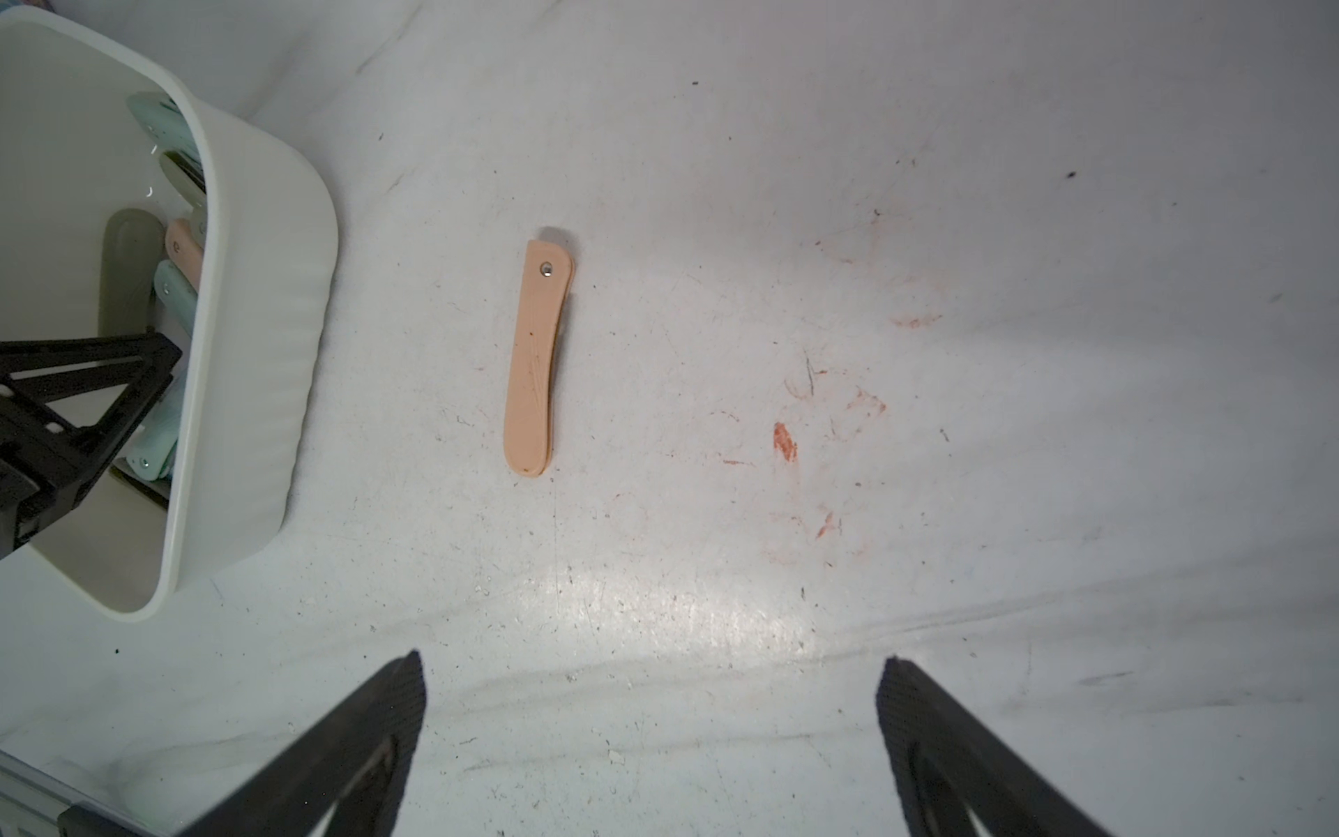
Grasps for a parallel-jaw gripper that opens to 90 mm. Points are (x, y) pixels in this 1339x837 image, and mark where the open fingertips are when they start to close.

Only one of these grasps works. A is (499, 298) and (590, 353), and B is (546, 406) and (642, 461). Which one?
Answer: A

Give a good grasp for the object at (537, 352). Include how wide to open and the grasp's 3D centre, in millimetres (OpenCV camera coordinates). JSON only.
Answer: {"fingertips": [[501, 354], [581, 372]], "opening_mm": 42, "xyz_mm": [-51, -24, 217]}

